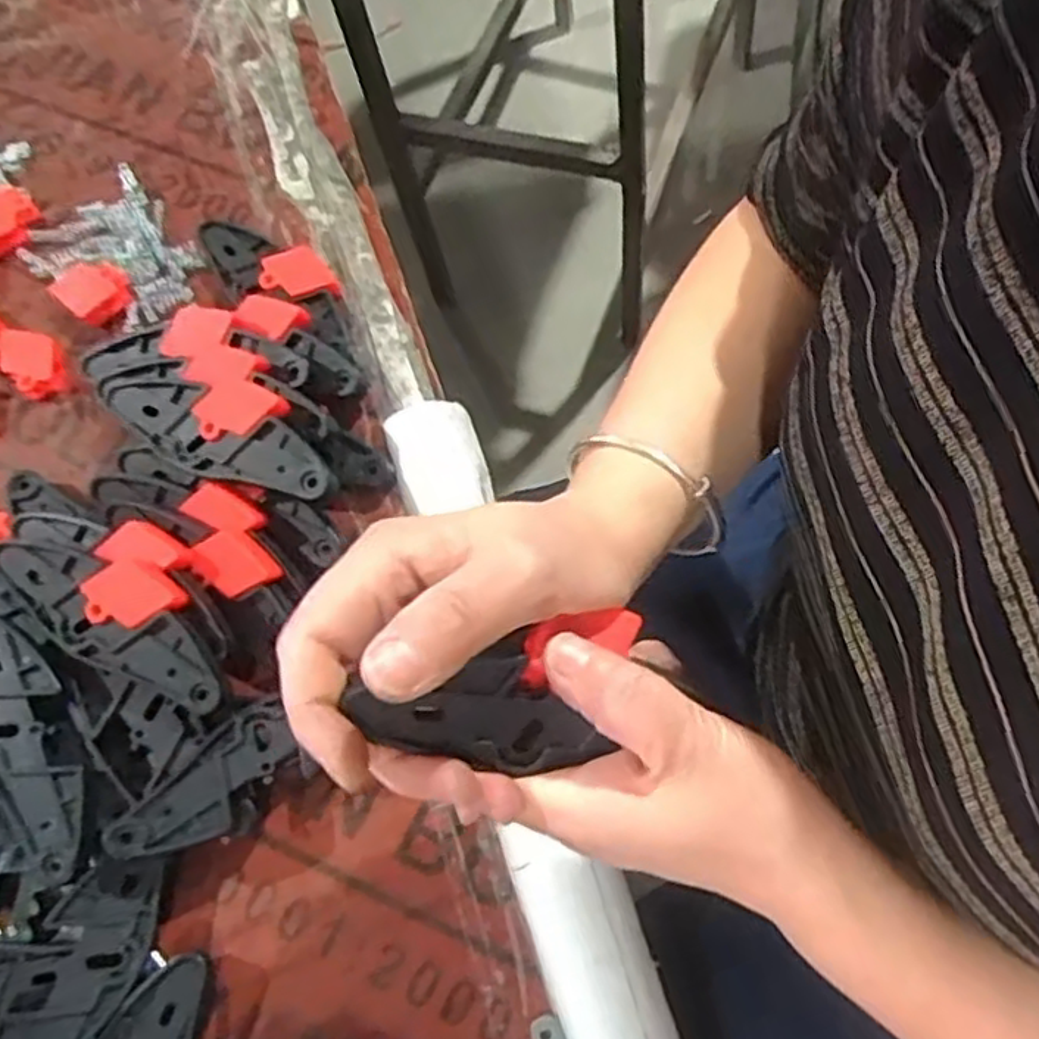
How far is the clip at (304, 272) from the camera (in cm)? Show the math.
Opposite edges: (257, 279), (338, 279)
Real size: about 4.5 cm
Size in the image = 338 - 257 = 81 px
Focal length: about 870 px
Depth = focal length * real size / size in the image = 870 * 4.5 / 81 = 48.3 cm
